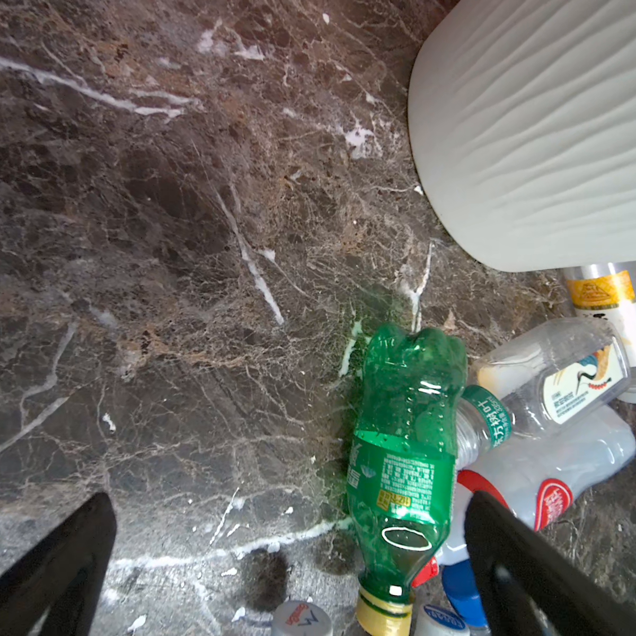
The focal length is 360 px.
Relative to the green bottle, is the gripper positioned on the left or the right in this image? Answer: Left.
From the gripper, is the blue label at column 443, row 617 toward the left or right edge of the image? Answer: Right.
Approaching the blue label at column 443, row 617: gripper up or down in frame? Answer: Down.
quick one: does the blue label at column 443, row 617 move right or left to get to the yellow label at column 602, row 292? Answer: Right.
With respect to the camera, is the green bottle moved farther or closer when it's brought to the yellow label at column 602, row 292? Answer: Farther.
